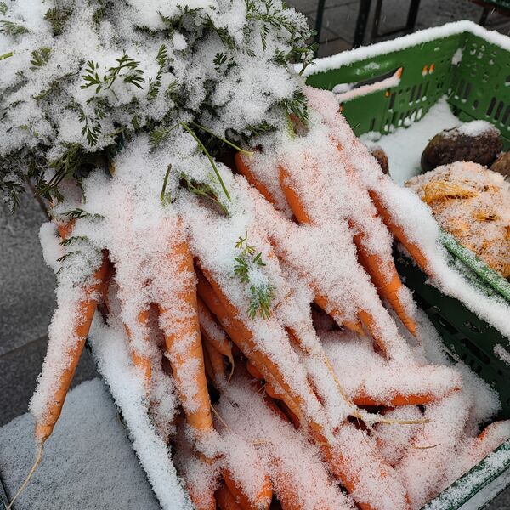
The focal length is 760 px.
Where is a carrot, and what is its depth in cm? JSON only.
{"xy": [192, 347], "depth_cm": 59.5}
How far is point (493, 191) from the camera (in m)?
0.759
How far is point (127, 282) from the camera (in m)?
0.584
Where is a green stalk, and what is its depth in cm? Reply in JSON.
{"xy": [208, 157], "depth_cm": 59.6}
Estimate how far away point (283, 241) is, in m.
0.618
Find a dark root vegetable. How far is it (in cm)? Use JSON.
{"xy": [462, 147], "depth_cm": 85.1}
